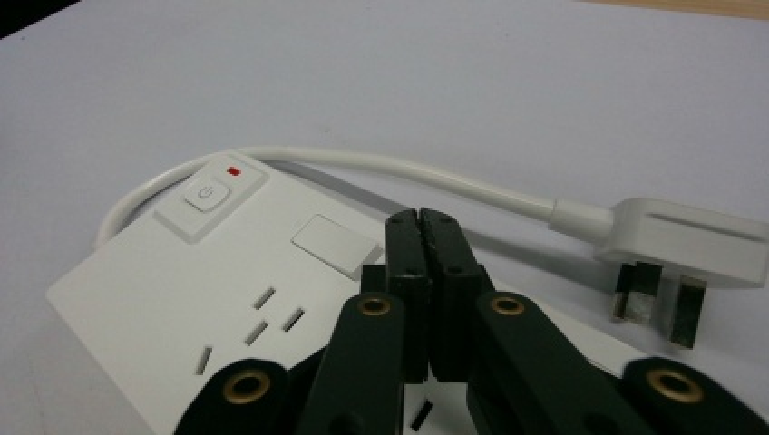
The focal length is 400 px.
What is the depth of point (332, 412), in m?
0.05
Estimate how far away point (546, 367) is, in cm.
5.6
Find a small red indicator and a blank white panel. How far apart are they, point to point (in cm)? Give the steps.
Small red indicator: pixel (234, 169), depth ≈ 15.5 cm
Blank white panel: pixel (336, 243), depth ≈ 12.6 cm
Difference in the image plane ≈ 5.1 cm
Depth difference = 15.5 − 12.6 = 2.9 cm
Total distance = √(difference in the image plane² + depth difference²) = √(5.1² + 2.9²) = 5.9 cm
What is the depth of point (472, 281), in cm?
7.5
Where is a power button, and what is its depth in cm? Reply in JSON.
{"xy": [207, 194], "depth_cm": 14.8}
